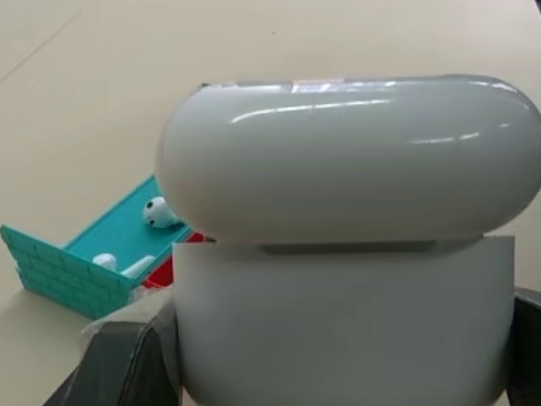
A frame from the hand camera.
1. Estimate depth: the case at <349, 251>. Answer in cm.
8.3 cm
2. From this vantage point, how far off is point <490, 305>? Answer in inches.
3.2 in
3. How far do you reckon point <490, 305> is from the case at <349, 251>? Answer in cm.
2.1 cm
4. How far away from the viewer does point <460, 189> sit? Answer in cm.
7.4 cm
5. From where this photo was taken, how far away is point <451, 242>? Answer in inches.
3.2 in
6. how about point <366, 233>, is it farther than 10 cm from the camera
no
